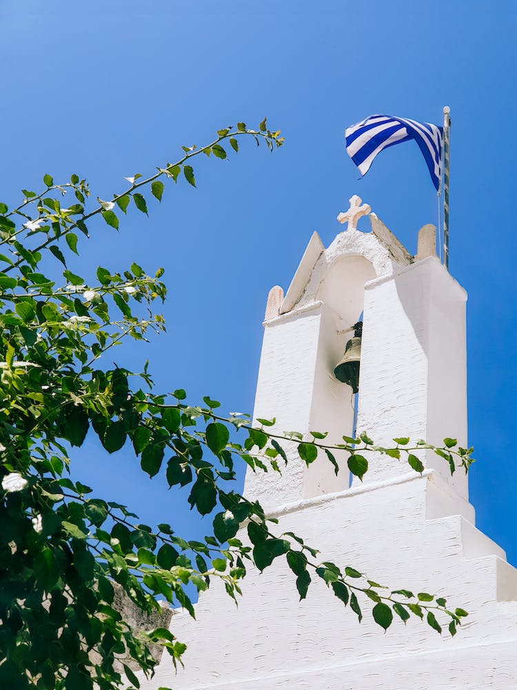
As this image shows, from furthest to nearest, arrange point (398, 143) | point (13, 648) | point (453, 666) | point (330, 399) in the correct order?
1. point (398, 143)
2. point (330, 399)
3. point (453, 666)
4. point (13, 648)

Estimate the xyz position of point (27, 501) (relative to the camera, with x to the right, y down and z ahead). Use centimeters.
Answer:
(-60, 41, 222)

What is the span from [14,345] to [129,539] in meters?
0.70

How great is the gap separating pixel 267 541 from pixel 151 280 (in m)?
1.13

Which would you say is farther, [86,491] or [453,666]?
[453,666]

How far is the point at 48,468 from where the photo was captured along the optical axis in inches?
102

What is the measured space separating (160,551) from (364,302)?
13.0 feet

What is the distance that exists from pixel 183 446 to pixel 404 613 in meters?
0.86

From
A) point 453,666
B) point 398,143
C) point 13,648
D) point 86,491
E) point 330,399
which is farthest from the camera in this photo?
point 398,143

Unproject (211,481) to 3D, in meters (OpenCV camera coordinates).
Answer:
(-0.15, 0.43, 2.70)

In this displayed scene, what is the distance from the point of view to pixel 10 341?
8.58ft

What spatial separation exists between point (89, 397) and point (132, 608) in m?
3.69

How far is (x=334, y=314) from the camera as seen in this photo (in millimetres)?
6543

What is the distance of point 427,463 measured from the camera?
4.94m

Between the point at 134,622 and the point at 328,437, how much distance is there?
1.78 metres

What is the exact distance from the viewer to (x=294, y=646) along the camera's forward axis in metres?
4.54

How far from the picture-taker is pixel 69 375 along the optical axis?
2695 millimetres

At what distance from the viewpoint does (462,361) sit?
5.88 m

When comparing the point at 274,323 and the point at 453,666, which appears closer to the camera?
the point at 453,666

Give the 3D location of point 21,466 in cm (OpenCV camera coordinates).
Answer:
(-62, 32, 223)

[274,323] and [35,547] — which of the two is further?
[274,323]

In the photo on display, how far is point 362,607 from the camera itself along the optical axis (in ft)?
14.5

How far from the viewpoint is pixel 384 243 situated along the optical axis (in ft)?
21.0
